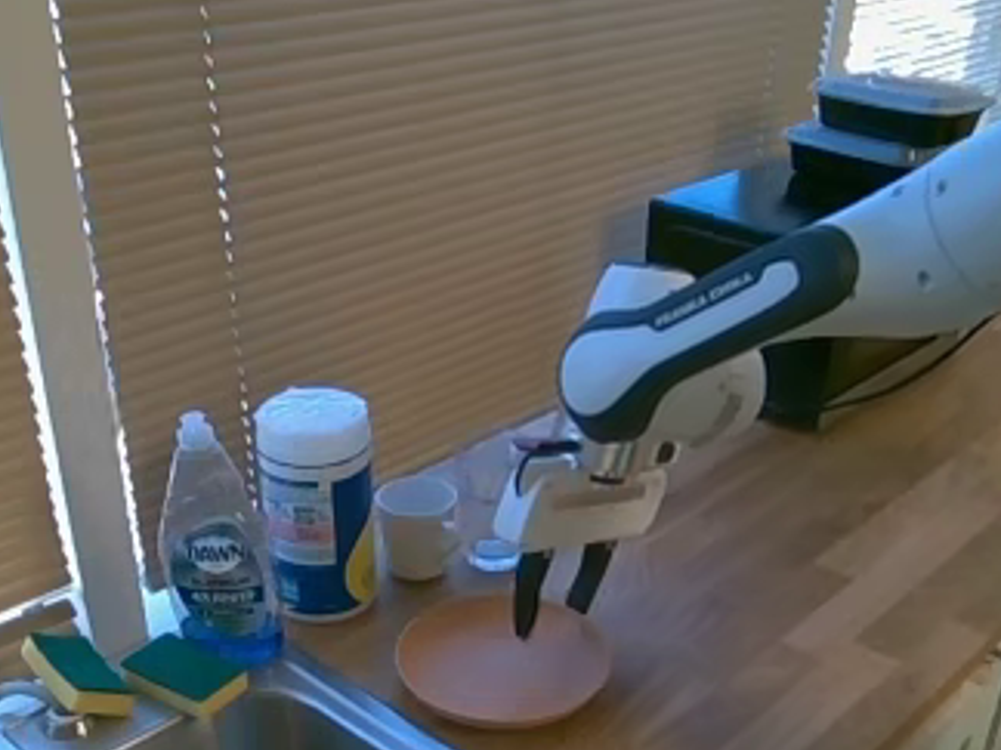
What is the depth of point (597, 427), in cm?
93.8
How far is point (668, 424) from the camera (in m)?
0.947
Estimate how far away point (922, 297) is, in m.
0.801
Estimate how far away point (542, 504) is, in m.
1.053
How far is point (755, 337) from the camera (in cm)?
84.5
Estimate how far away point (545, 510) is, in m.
1.060
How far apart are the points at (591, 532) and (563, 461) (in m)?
0.084
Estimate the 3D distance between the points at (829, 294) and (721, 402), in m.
0.168
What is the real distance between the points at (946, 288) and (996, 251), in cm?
3.9
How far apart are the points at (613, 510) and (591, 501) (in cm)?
3.6
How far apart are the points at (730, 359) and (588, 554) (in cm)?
33.8
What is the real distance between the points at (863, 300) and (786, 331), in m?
0.053
